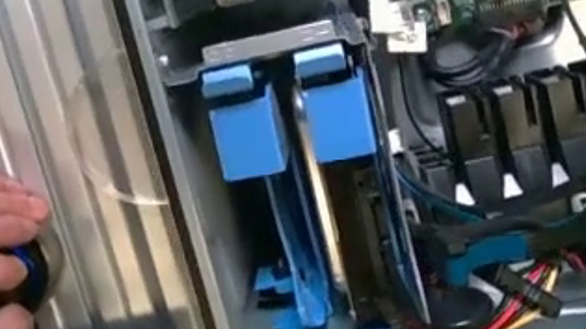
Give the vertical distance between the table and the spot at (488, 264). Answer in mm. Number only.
194
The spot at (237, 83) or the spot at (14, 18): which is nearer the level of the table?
spot at (14, 18)
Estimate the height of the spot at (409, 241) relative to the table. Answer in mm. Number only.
148
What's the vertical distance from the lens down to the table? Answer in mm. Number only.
401
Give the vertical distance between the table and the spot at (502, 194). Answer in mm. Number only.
103
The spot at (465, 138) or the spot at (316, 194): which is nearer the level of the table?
spot at (465, 138)
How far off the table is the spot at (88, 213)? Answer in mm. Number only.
0
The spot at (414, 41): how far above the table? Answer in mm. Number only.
77
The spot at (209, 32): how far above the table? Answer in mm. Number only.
123
